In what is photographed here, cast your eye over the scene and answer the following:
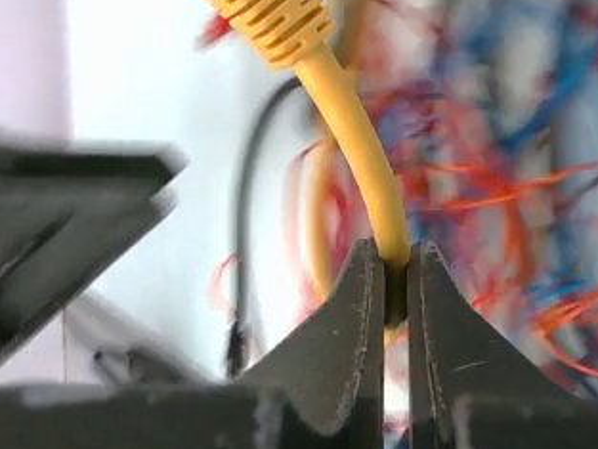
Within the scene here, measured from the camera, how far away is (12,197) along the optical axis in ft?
0.918

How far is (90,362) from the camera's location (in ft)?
2.477

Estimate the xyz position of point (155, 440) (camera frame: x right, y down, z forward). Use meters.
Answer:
(-0.006, 0.010, 0.035)

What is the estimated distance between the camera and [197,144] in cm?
52.9

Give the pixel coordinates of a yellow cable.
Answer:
[341, 111]

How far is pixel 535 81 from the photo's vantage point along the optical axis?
26.6 cm

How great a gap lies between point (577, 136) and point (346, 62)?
147 millimetres

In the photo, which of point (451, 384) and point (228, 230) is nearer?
point (451, 384)

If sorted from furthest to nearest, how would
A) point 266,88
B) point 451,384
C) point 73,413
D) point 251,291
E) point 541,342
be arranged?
1. point 251,291
2. point 266,88
3. point 541,342
4. point 451,384
5. point 73,413

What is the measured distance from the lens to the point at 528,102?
0.269m

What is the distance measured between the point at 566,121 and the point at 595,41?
3.0 centimetres

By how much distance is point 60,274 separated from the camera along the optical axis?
29.2 centimetres

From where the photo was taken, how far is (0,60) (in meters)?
0.757

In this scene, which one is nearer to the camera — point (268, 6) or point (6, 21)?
point (268, 6)

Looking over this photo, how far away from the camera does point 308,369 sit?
0.283ft

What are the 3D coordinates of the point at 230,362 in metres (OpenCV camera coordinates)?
(-0.041, 0.085, 0.484)

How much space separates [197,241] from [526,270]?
309mm
